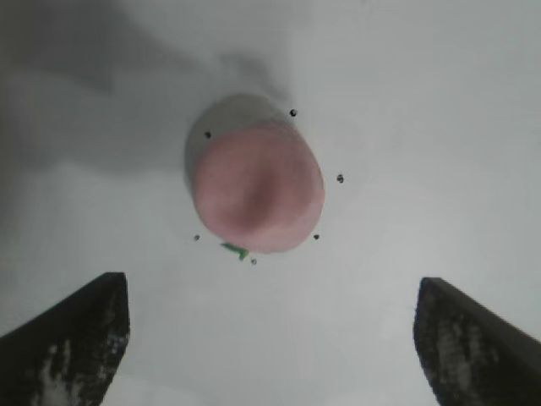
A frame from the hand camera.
**Compute the depth of the spot at x=216, y=277 in camera coordinates. Give it in inches. Digits only.**
10.3

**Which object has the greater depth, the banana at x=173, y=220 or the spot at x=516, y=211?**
Not visible.

**Locate a peach and estimate the distance from the camera (inches).**
x=257, y=189, 8.4 in

